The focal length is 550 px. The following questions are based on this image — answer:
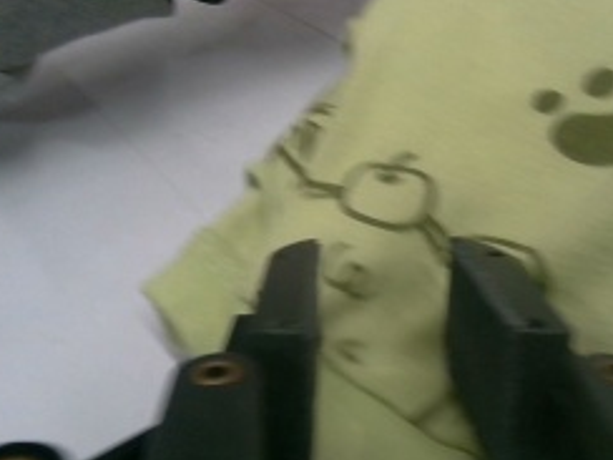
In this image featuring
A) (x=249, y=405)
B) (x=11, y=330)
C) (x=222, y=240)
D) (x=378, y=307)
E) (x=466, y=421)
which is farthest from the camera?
(x=11, y=330)

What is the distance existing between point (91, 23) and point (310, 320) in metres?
0.184

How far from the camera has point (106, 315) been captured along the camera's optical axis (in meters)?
0.185

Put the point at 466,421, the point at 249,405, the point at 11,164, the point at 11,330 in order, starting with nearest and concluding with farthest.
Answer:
the point at 249,405
the point at 466,421
the point at 11,330
the point at 11,164

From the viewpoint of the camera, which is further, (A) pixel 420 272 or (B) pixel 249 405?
(A) pixel 420 272

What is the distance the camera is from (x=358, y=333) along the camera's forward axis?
0.364 ft

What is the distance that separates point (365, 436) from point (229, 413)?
0.137 feet

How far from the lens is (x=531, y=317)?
0.075m

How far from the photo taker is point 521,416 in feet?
0.243

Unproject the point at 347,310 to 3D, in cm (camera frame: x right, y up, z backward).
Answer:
(0.9, -1.7, -11.4)

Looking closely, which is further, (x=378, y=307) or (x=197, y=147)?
(x=197, y=147)

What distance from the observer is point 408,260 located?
117 mm

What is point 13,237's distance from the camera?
0.721 ft

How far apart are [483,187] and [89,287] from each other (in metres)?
0.141

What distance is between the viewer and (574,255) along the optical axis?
0.303 ft

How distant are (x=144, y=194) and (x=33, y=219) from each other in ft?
0.159

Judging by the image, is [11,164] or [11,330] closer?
[11,330]

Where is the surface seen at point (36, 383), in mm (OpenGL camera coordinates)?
(-87, -49, -177)

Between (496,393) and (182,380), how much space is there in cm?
4.4

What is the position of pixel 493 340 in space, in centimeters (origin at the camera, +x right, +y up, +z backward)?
(2.8, -1.6, -7.8)

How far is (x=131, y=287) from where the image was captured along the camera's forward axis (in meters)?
0.189

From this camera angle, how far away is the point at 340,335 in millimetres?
111
